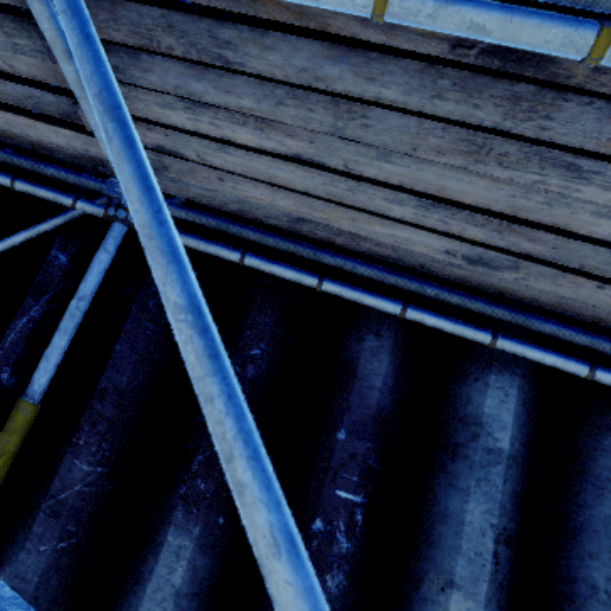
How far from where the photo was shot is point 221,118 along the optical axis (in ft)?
5.43

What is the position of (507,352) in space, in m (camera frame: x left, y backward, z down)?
(-0.80, -2.43, 0.17)

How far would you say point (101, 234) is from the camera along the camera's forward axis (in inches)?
99.6

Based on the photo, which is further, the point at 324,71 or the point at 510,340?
the point at 510,340

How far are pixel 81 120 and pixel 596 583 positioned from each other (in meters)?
2.52

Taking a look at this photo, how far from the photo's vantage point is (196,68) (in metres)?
1.45

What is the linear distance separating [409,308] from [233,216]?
38.1 inches

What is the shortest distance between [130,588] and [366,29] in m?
2.09

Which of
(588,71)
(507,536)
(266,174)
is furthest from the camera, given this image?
(507,536)

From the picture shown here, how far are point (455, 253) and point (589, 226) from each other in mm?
451

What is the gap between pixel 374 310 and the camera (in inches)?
96.2

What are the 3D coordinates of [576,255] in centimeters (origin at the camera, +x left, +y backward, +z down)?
(-83, -184, -18)

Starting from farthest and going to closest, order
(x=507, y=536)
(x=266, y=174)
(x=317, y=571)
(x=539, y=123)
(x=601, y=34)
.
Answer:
(x=507, y=536) → (x=317, y=571) → (x=266, y=174) → (x=539, y=123) → (x=601, y=34)

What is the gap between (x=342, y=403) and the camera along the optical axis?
234 cm

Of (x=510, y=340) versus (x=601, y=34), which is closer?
(x=601, y=34)

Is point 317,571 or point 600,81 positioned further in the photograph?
point 317,571

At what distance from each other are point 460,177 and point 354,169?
32 centimetres

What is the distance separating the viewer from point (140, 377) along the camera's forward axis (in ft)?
7.66

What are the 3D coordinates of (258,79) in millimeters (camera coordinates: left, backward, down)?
(132, -1429, -634)

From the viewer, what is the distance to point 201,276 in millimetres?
2540

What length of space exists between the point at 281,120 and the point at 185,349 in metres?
1.12

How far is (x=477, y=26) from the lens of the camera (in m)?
0.90

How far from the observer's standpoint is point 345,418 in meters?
2.31
